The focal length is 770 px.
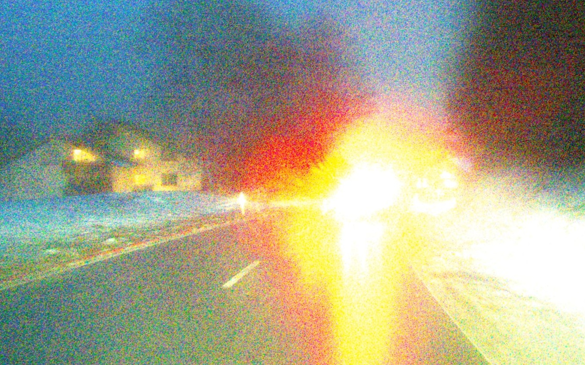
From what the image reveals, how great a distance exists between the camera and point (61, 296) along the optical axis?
34.6 feet

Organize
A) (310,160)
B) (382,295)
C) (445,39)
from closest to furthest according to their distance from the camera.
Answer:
(382,295), (445,39), (310,160)

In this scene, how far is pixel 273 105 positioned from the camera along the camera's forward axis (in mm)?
51782

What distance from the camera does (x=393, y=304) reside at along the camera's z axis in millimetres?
9774

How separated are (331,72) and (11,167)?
38.1 meters

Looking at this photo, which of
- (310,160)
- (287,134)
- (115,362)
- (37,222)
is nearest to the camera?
(115,362)

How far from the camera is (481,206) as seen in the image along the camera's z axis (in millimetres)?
27258

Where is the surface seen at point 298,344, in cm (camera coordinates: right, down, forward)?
(6, 152, 751)

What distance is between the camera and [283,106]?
5260cm

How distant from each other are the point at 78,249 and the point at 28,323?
22.8ft

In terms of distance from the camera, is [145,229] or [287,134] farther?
[287,134]

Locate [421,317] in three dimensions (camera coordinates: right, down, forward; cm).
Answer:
(150, 150, 883)

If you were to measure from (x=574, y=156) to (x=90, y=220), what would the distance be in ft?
45.6

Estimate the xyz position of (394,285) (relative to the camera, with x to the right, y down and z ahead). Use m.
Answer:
(1.64, 1.57, 12.23)

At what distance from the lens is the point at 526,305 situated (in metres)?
9.52

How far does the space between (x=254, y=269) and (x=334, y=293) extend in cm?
360

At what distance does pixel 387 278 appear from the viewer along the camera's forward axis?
12.8 meters

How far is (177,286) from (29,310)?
2.58 meters

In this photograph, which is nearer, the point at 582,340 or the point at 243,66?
the point at 582,340

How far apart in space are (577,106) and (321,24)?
45571mm

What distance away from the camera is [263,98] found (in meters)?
51.9

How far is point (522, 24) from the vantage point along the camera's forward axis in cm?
2433

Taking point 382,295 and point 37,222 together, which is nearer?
point 382,295
